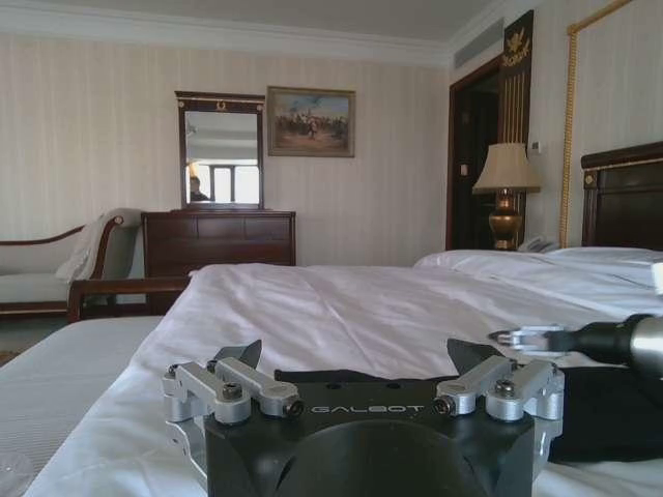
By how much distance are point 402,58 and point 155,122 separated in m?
2.335

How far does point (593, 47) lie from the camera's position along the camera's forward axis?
234.9cm

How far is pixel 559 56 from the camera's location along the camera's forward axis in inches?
102.35

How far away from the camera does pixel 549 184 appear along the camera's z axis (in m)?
2.703

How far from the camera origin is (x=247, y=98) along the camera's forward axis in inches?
138.80

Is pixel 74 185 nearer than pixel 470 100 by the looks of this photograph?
Yes

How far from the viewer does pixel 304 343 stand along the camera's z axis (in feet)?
2.428

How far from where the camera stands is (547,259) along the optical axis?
4.783 feet

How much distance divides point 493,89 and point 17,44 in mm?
4002

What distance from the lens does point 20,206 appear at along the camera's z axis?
10.793 feet

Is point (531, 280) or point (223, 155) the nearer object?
point (531, 280)

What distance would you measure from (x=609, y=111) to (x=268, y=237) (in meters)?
2.388

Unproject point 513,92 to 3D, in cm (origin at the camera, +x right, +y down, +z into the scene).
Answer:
(132.6, -120.4, 302.0)

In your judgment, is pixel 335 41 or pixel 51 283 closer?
pixel 51 283

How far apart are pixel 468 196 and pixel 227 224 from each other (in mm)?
2291

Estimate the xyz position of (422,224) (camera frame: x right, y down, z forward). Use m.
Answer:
(0.870, -0.301, 4.075)

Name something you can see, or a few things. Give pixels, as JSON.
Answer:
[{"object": "shirt", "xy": [612, 414]}]

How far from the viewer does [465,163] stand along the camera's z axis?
392.9cm
